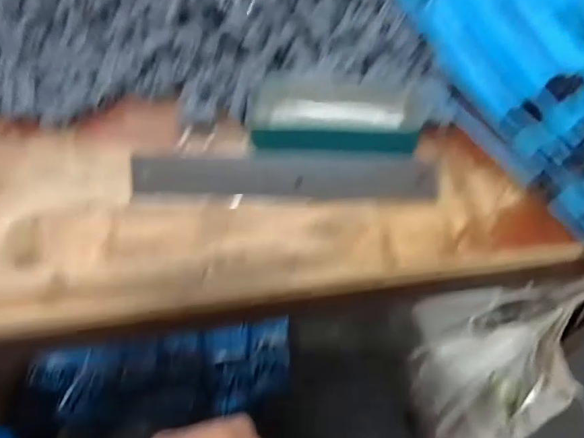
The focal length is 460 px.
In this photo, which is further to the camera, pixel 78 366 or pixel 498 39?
pixel 78 366

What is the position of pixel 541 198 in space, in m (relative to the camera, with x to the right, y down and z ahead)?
(0.207, -0.017, 0.382)

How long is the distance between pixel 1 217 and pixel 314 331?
0.859m

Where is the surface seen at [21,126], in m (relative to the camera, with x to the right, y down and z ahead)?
(-0.247, -0.085, 0.419)

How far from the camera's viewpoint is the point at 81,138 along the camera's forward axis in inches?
16.40

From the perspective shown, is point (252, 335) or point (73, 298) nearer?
point (73, 298)

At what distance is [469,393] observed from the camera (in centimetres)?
65.7

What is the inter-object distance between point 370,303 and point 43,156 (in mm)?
862

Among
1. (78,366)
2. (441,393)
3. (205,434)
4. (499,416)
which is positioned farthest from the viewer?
(78,366)

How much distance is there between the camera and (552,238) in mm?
367

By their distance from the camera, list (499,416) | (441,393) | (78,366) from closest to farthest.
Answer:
(499,416) < (441,393) < (78,366)

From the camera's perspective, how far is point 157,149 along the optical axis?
0.415m

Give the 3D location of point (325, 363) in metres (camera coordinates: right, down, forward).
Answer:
(0.082, 0.351, 1.117)

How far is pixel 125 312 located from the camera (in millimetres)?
321

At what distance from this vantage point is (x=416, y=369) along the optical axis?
763mm

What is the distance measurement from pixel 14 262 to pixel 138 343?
71.8 cm

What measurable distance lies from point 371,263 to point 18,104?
0.346m

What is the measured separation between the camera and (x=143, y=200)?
37.5 centimetres

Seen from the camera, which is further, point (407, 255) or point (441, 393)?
point (441, 393)

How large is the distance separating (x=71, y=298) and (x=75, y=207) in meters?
0.084

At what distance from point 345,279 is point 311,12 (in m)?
0.306

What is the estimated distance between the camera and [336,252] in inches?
13.90

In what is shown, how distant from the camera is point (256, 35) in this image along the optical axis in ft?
1.497
